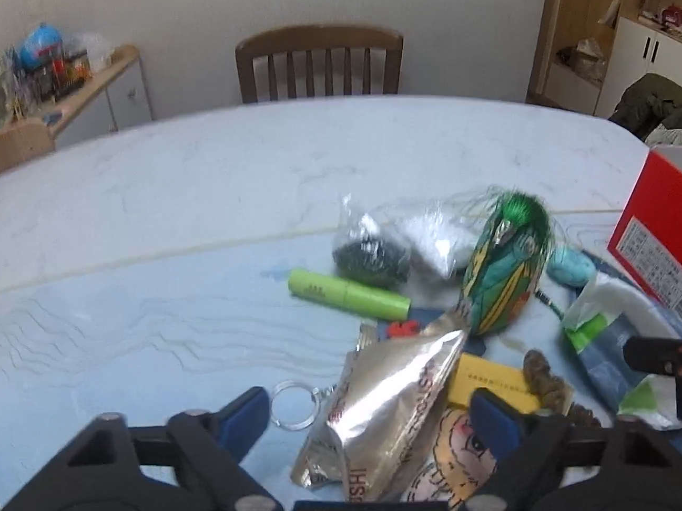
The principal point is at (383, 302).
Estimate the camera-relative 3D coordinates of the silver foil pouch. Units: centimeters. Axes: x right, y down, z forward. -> (0.7, 4.0, 14.7)
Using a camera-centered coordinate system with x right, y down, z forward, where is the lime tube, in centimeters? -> (-1.5, -0.5, 24.6)
